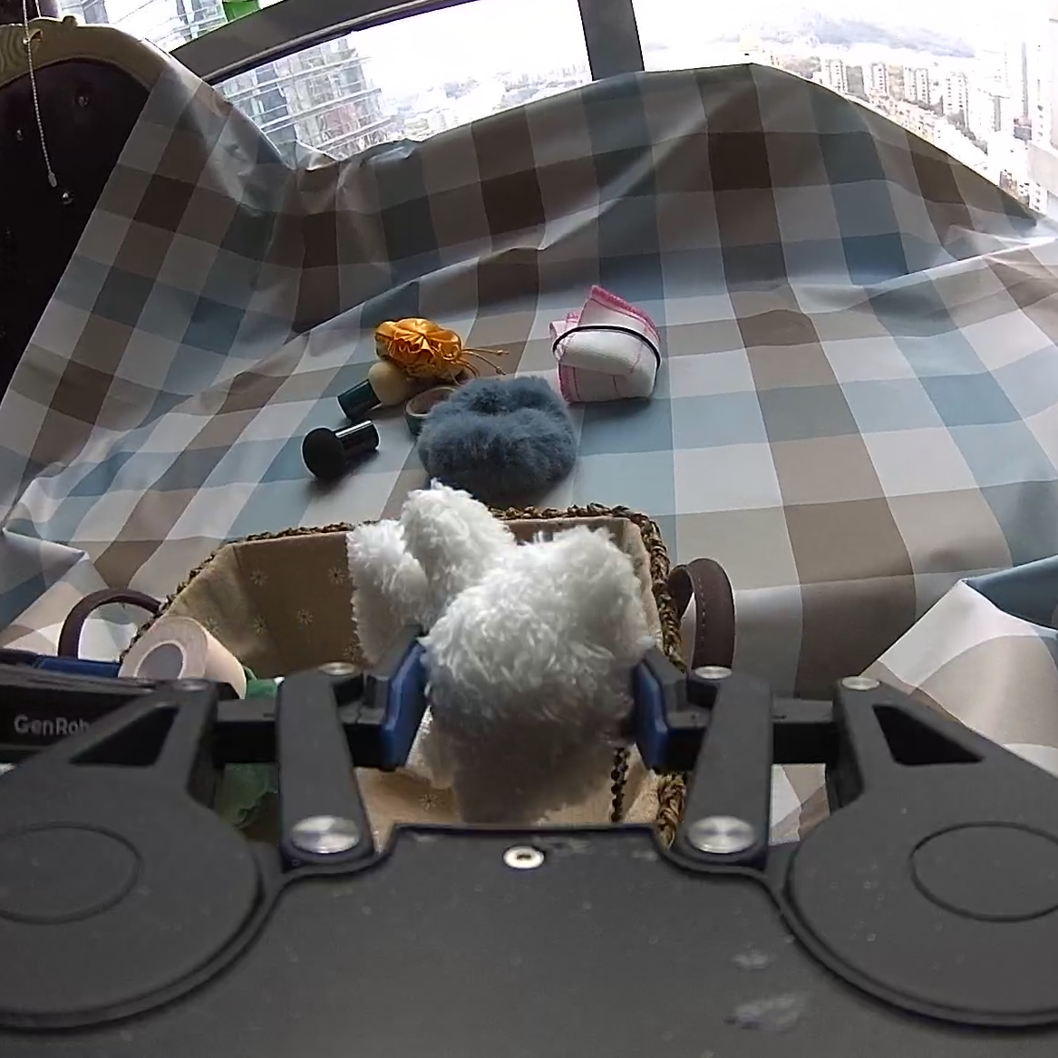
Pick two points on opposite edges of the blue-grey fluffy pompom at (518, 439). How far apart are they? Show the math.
Actual size ≈ 9.9 cm
Edges: (418, 443), (574, 438)
Apparent size = √((574 - 418)² + (443 - 438)²) = 156 px
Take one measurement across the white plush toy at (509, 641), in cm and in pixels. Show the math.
Actual size ≈ 4.0 cm
Edges: (428, 674), (640, 589)
Apparent size = √((640 - 428)² + (674 - 589)²) = 228 px
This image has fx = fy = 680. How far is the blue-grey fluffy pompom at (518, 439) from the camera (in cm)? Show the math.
Depth = focal length × actual size / apparent size = 680 × 9.9 / 156 = 43.2 cm
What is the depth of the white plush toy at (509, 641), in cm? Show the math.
Depth = focal length × actual size / apparent size = 680 × 4.0 / 228 = 11.9 cm
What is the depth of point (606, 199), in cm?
65.2
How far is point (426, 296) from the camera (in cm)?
68.4
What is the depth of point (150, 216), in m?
0.689
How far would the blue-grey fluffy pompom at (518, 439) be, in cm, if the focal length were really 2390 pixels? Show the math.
Depth = focal length × actual size / apparent size = 2390 × 9.9 / 156 = 151.7 cm
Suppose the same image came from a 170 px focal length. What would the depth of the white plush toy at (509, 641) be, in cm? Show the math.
Depth = focal length × actual size / apparent size = 170 × 4.0 / 228 = 3.0 cm
